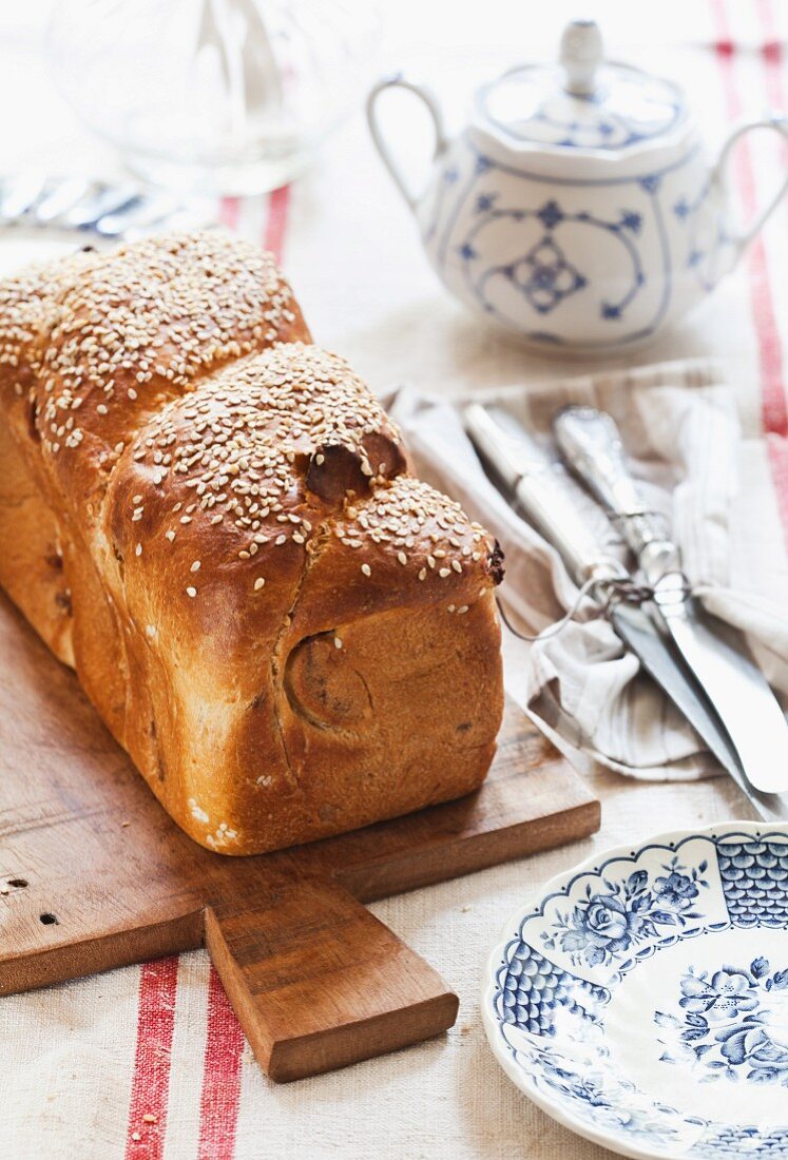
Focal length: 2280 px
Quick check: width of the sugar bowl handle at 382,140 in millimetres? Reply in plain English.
My estimate is 29 millimetres.
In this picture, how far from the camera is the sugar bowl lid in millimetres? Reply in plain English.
I'd say 878 millimetres.
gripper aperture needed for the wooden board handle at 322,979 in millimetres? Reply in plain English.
That'd be about 58 millimetres.
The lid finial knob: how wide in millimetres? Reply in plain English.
About 16 millimetres across.
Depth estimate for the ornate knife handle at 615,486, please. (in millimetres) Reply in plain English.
The ornate knife handle at 615,486 sits about 832 millimetres away.
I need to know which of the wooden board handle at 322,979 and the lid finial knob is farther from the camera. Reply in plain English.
The more distant is the lid finial knob.
